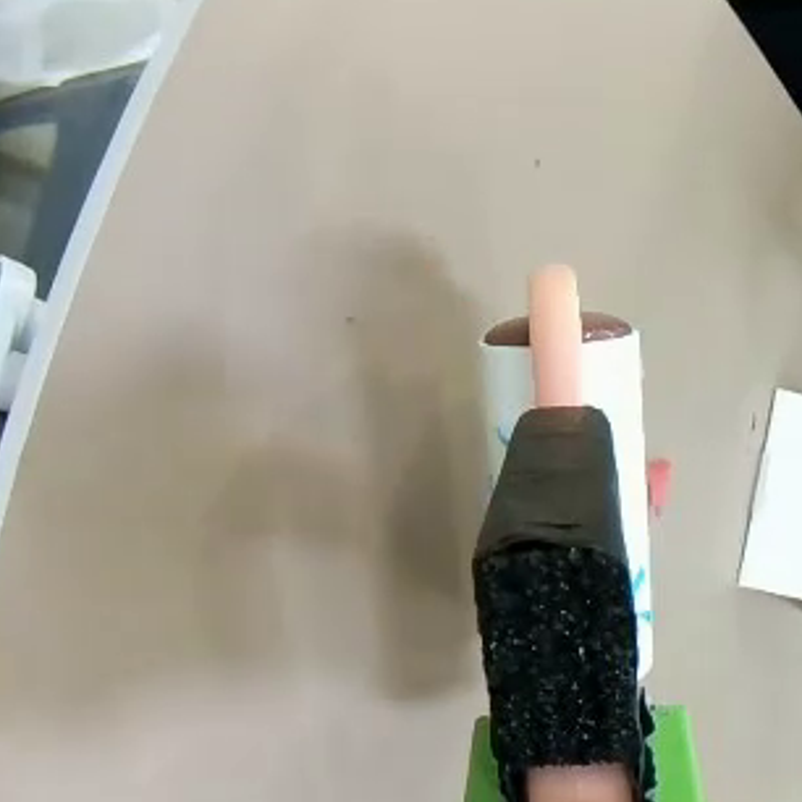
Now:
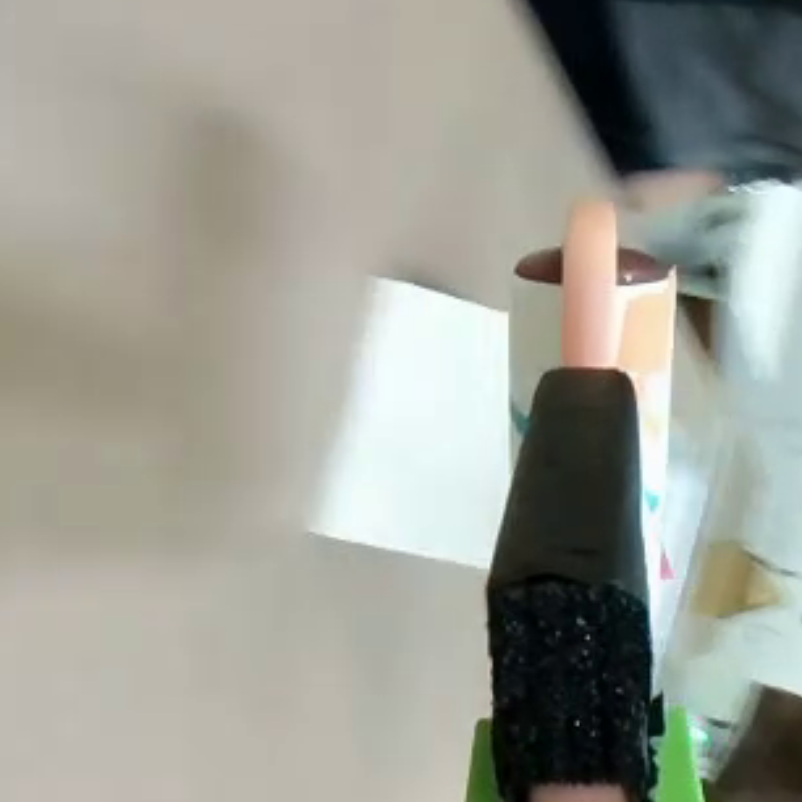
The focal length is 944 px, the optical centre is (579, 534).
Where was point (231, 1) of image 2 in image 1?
[681, 183]
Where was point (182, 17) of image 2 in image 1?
[655, 195]
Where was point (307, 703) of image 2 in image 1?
[725, 731]
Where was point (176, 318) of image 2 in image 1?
[660, 408]
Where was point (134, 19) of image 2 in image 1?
[631, 196]
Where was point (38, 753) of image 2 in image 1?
hidden
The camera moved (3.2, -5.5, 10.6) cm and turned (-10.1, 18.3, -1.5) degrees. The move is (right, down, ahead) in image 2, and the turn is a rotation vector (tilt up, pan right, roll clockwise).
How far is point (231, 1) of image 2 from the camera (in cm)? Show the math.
Match in image 1: (681, 183)
Lens distortion: too large to triangulate
Depth ≈ 22.6 cm
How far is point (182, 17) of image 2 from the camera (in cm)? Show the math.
Match in image 1: (655, 195)
Lens distortion: too large to triangulate
Depth ≈ 21.0 cm
